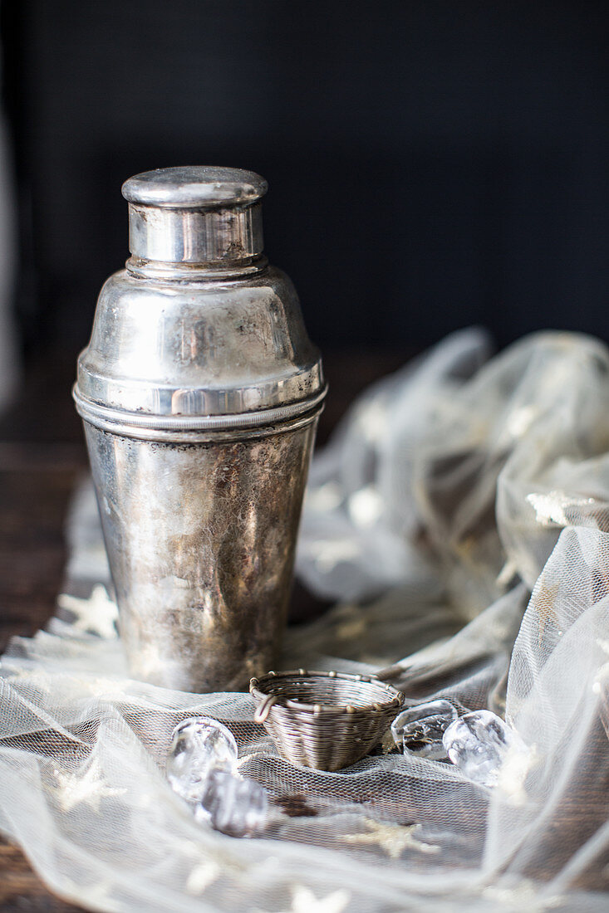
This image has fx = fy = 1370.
For a two-finger grasp, how wide is the shaker cap knob @ [196, 217]? (Unit: centimeters) -> 5.1 cm
I'd like the real length of the silver cocktail shaker @ [198, 430], please. (Unit: centimeters) -> 20.9 cm
What's the grasp width for the strainer basket @ [325, 715]? (Unit: centimeters) -> 5.2 cm
From the camera, how far is the clear ice cube @ [198, 755]? (Unit: centimeters) -> 51.8 cm
Check whether the width of the shaker lid @ [198, 318] is under 20 cm. -> yes
Any idea how wide the silver cocktail shaker @ [198, 430] is? (Unit: centimeters) -> 9.2 cm
